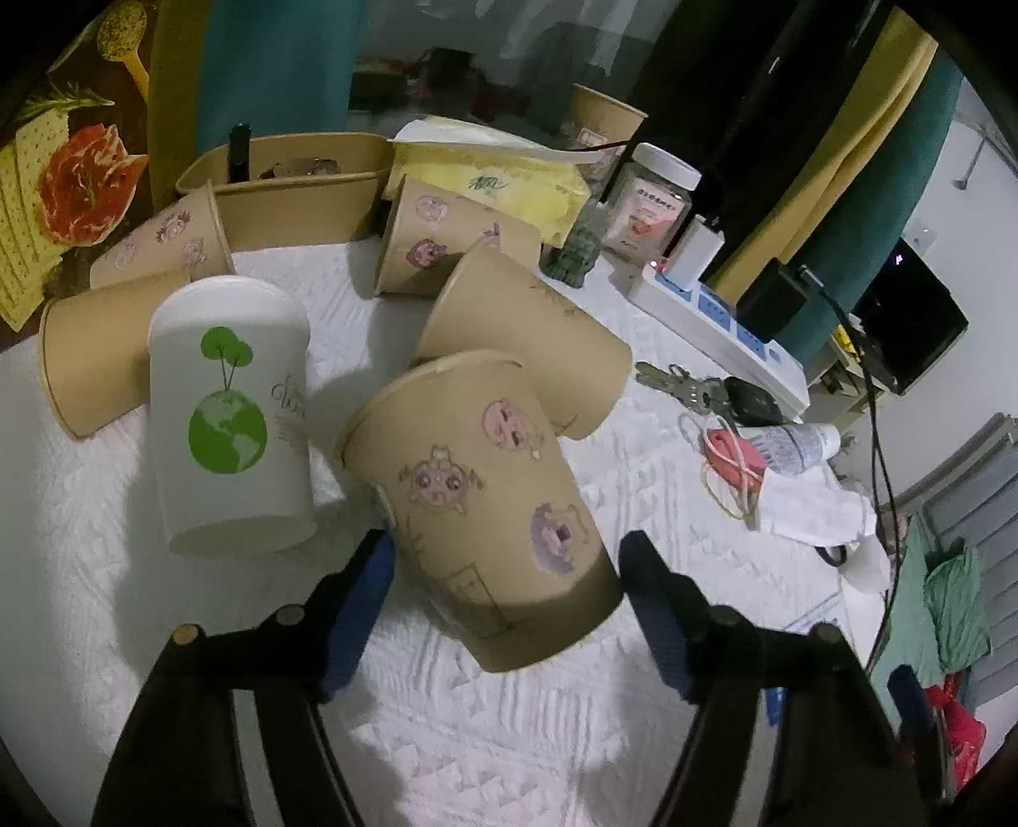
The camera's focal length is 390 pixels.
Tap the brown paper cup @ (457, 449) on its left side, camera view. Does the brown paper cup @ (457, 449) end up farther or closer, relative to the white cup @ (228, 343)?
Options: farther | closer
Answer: farther
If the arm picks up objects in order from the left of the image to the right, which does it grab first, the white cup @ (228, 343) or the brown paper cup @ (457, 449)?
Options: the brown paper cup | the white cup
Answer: the white cup
